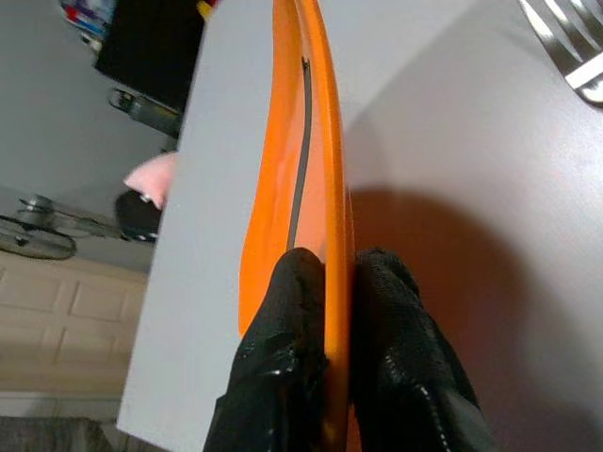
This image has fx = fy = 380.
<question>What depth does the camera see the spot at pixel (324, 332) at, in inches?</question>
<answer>2.7 in.</answer>
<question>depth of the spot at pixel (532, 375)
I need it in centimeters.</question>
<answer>13.1 cm.</answer>
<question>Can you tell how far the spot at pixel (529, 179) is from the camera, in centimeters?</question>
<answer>15.4 cm.</answer>
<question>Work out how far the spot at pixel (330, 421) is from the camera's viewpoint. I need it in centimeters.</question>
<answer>6.2 cm.</answer>
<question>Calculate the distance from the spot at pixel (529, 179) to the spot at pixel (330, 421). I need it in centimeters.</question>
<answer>13.6 cm.</answer>
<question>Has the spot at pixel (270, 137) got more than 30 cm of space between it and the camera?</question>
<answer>No.</answer>
